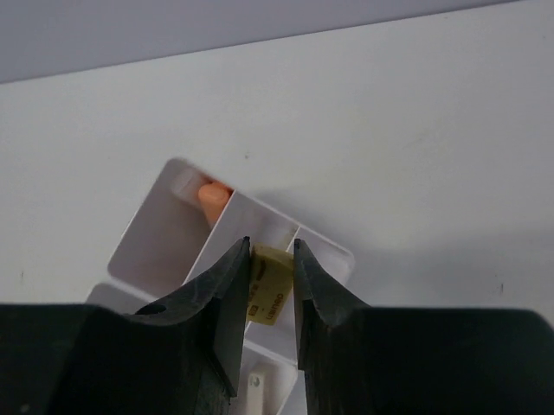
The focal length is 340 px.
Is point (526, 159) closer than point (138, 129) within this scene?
Yes

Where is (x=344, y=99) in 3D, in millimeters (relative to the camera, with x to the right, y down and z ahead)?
(66, -115, 371)

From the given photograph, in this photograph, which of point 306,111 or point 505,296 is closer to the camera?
point 505,296

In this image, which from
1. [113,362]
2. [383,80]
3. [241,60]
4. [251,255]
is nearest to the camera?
[113,362]

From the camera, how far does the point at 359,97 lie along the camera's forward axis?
0.369m

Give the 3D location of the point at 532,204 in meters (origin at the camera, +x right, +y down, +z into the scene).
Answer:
(0.232, -0.001, 0.314)

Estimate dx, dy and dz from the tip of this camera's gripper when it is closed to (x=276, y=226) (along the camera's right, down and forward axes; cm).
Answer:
(-0.1, -0.2, 12.2)

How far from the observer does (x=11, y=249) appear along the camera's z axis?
0.401 m

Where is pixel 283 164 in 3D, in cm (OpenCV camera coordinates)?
(-0.1, -4.3, 36.7)

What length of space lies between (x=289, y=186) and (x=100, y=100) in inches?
10.78

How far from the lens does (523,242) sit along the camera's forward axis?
0.308m

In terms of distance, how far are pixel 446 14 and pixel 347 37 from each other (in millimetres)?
110

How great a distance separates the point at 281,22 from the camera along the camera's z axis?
0.382 metres

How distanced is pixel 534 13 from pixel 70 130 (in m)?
0.552

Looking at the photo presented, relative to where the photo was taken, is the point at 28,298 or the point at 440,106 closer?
the point at 440,106

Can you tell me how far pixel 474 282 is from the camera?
30.8 cm

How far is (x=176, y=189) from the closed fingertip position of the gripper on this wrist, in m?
0.128

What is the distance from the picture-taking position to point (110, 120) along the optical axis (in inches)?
16.50

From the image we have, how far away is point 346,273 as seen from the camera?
267 millimetres

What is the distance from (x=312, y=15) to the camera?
376 mm

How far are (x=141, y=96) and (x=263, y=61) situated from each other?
15.8cm

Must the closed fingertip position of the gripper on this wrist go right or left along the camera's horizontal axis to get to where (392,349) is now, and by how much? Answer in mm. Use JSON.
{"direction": "right", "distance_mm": 16}

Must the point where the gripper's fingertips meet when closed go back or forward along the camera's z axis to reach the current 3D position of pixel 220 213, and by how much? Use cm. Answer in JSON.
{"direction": "forward", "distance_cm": 10.2}

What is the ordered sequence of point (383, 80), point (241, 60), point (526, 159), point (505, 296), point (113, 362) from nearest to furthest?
point (113, 362), point (505, 296), point (526, 159), point (383, 80), point (241, 60)

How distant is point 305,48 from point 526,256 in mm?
314

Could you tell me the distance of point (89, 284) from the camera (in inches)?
14.69

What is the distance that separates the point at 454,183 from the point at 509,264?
87mm
